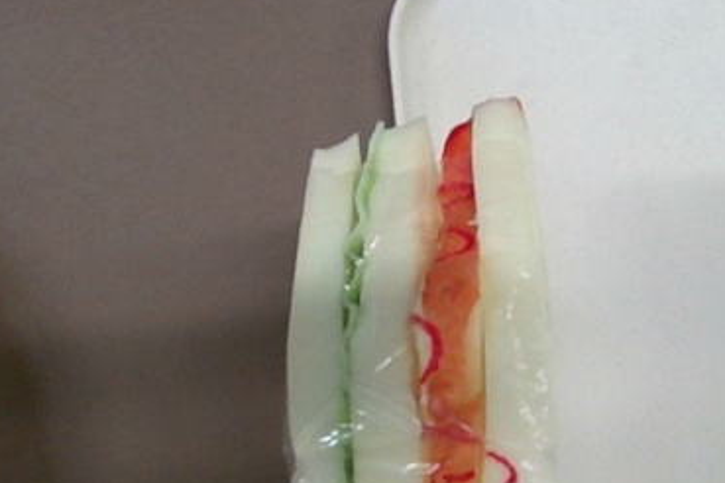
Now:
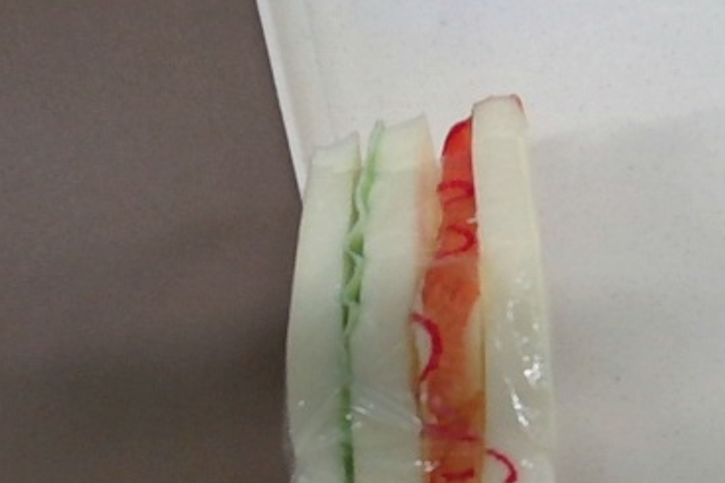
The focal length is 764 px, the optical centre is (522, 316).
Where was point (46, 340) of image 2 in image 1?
[181, 292]
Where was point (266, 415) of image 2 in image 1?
hidden
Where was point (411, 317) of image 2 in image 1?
moved
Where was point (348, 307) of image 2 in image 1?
moved
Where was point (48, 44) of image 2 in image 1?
[216, 65]
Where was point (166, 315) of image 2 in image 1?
[279, 281]
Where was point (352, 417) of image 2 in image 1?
moved
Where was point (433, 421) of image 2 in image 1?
moved
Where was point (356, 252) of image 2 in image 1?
moved
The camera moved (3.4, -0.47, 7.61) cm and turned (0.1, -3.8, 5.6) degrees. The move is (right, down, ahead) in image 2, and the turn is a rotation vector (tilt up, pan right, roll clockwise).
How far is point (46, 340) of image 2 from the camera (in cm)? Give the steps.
Same point in image 1: (181, 292)
Lens distortion: small
With the camera's turn undone = (181, 292) rotated by (-0.1, 3.8, -5.6) degrees = (239, 324)
Shift in x = 239 − 46 = 193 px
Pixels from centre = 239 − 522 = -283 px
Depth = (focal length × move right − pixels from centre × move ahead) ÷ shift = (764 × 3.4 − (-283) × 7.61) ÷ 193 = (2597.6 − (-2153.63)) ÷ 193 = 4751.23 ÷ 193 = 24.6 cm
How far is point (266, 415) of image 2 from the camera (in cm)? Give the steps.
Same point in image 1: hidden, so can't triangulate
Estimated depth ≈ 24.7 cm
